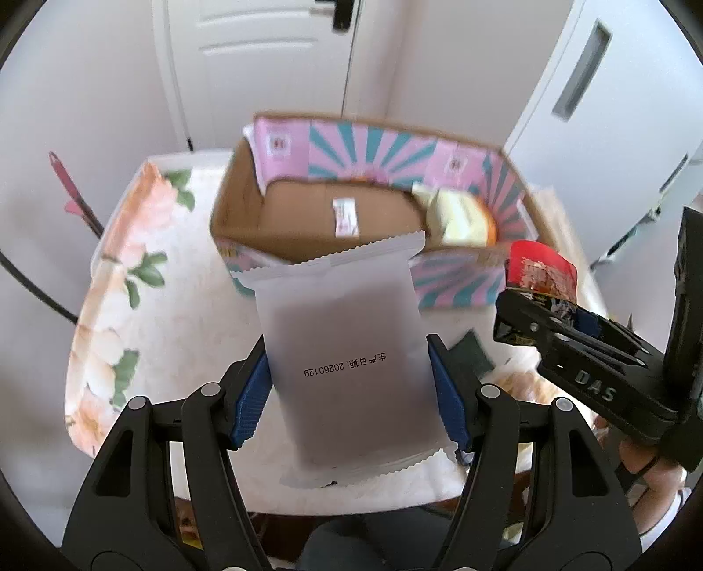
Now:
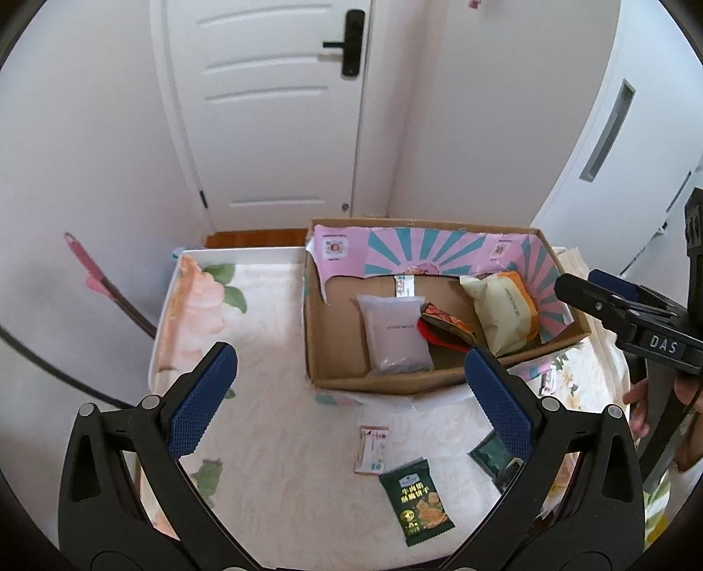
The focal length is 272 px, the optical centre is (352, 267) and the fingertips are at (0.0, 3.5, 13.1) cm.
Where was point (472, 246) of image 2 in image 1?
[421, 153]
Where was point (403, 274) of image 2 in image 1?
[351, 181]
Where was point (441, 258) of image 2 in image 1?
[389, 164]
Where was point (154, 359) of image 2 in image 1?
[100, 249]
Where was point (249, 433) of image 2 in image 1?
[169, 322]
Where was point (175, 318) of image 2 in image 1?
[128, 213]
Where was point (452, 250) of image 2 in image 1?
[400, 155]
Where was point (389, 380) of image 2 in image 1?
[302, 236]
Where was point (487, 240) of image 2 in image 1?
[438, 148]
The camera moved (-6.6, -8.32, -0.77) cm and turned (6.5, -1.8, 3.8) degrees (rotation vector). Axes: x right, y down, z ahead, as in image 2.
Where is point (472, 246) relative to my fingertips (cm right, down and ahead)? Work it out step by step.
Same point in image 1: (421, 153)
Lens distortion: too large to triangulate
Depth by eye ≈ 32.3 cm
Right of the camera ≈ 15.3 cm
Down from the camera ≈ -2.7 cm
From the fingertips = (right, down, depth) − fingertips = (15.3, -2.7, 32.3) − (0.0, 3.5, 13.1) = (15.3, -6.2, 19.2) cm
If I closed now, would that point be between the fingertips? no
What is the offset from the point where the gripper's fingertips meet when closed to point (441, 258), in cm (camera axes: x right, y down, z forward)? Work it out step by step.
Same point in image 1: (389, 164)
Lens distortion: too large to triangulate
Depth by eye ≈ 33.9 cm
Right of the camera ≈ 11.6 cm
Down from the camera ≈ -1.2 cm
From the fingertips = (right, down, depth) − fingertips = (11.6, -1.2, 33.9) − (0.0, 3.5, 13.1) = (11.6, -4.7, 20.8) cm
If I closed now, would that point be between the fingertips? no
